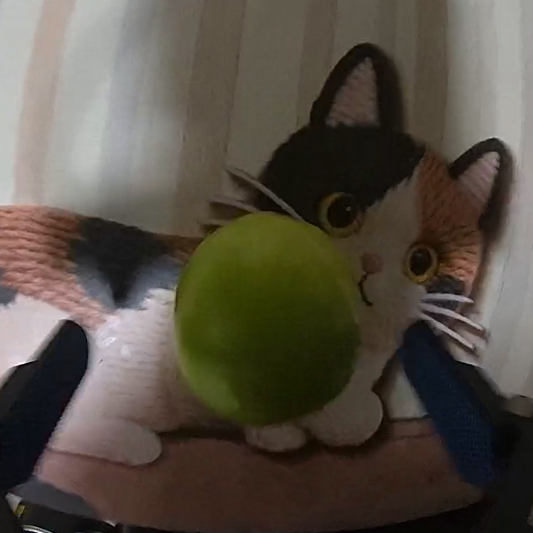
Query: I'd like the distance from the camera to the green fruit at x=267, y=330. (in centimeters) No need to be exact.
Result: It's roughly 10 centimeters from the lens.
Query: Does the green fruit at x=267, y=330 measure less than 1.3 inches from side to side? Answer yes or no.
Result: no
